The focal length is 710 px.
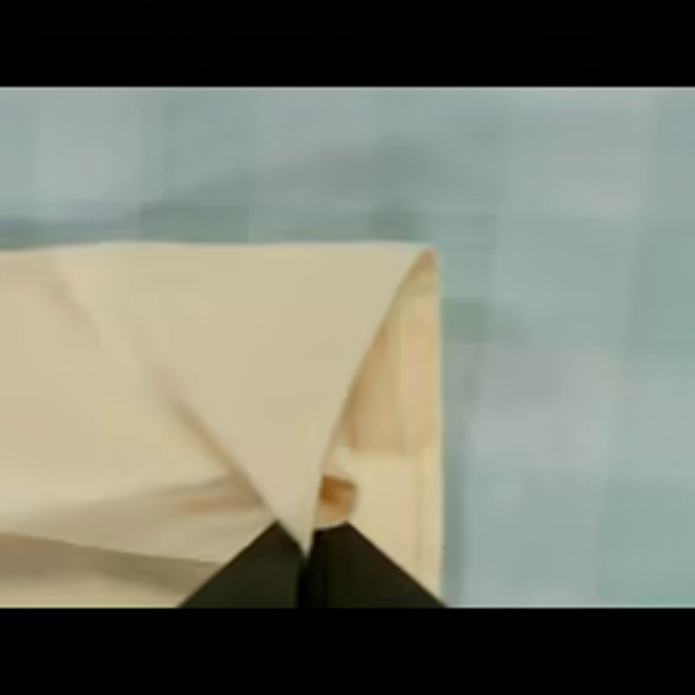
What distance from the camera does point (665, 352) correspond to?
8.38 inches

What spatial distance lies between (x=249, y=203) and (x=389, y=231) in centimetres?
4.8

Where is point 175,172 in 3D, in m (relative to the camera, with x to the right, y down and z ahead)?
(-0.043, -0.073, 0.243)

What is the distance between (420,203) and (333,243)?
30 mm

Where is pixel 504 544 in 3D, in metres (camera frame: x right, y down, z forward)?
(0.066, 0.052, 0.233)

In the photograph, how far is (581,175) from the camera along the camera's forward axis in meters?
0.212

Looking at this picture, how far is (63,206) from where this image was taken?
25.5 cm

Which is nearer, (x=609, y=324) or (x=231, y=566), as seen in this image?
(x=231, y=566)

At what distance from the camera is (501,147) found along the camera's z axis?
0.217m

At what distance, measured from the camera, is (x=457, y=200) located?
0.222 m

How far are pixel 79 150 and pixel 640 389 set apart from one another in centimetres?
20.2

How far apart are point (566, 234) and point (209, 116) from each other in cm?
12.1

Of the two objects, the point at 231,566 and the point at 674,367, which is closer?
the point at 231,566

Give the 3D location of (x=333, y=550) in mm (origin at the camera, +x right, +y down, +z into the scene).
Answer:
(7, 37, 160)

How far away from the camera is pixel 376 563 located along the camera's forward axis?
0.498 feet

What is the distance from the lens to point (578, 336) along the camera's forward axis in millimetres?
219

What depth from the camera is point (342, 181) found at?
23.0cm

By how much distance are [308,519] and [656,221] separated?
13.4cm

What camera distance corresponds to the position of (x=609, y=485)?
223 mm

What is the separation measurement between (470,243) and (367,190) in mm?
37

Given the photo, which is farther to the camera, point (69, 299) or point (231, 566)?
point (69, 299)
